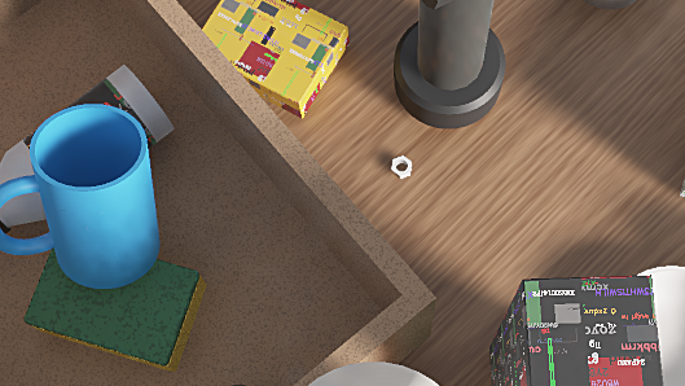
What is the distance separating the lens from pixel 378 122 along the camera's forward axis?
2.445 ft

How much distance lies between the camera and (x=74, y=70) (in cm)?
76.6

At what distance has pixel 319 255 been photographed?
71.5 centimetres

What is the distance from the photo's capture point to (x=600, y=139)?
2.406ft

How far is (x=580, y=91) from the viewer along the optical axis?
745mm

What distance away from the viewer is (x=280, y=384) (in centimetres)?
69.0

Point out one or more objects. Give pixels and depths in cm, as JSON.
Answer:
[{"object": "mug", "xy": [89, 219], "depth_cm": 61.3}]

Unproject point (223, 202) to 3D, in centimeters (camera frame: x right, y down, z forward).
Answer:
(-8.1, 0.7, 73.0)

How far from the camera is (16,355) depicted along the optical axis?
2.313ft

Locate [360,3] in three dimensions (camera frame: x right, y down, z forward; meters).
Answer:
(0.013, -0.137, 0.774)

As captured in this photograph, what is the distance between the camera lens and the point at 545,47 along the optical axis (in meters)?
0.756
